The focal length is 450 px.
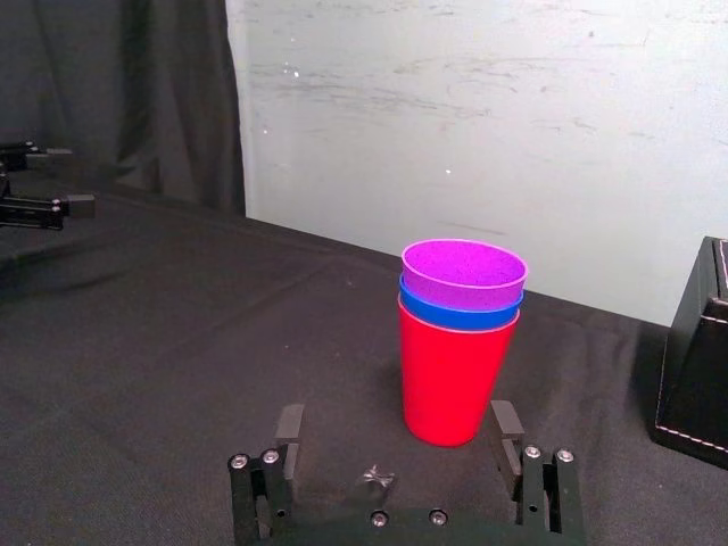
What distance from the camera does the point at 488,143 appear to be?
27.46 inches

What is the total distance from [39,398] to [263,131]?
0.743 meters

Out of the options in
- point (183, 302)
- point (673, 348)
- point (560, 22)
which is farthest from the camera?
point (560, 22)

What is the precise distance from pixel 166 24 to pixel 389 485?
0.878m

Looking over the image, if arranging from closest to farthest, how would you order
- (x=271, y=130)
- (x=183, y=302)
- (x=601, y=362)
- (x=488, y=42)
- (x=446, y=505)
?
(x=446, y=505), (x=601, y=362), (x=183, y=302), (x=488, y=42), (x=271, y=130)

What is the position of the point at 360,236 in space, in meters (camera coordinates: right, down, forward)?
(-0.016, -0.087, 0.882)

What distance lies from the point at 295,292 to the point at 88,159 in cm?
60.9

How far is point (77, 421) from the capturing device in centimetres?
25.7

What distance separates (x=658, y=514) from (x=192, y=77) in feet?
3.039

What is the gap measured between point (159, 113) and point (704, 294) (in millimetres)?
891

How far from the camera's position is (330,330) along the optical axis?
0.362 m

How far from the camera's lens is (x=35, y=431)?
24.9 centimetres

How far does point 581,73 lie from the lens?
604 mm

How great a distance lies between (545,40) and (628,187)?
234mm

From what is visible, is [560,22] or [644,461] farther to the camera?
[560,22]

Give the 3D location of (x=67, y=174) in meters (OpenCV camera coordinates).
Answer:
(-0.525, -0.185, 0.775)

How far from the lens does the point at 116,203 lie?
25.54 inches

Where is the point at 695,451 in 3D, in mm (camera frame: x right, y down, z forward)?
(184, 96, 250)

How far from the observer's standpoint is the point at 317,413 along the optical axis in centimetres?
27.4

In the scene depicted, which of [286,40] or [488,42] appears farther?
[286,40]

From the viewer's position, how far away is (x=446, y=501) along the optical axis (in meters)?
0.221

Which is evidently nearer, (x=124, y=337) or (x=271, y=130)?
(x=124, y=337)

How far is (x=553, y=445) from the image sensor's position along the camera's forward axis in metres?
0.258
